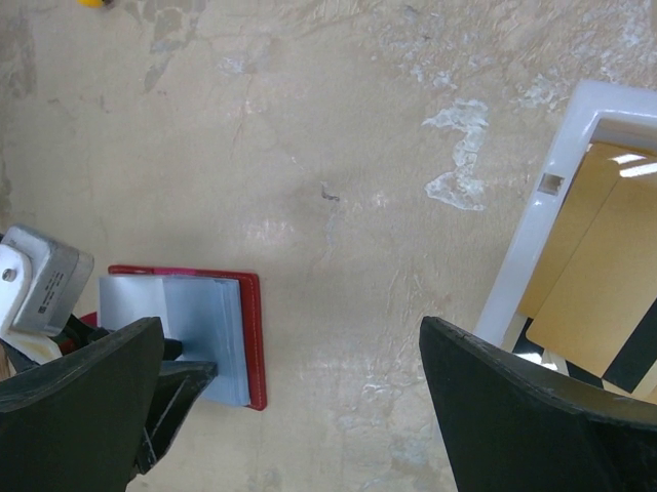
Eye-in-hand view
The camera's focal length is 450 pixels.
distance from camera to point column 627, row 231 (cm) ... 20.5
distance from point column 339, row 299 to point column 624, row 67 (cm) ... 19.0
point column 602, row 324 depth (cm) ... 21.3
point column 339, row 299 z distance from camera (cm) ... 29.0
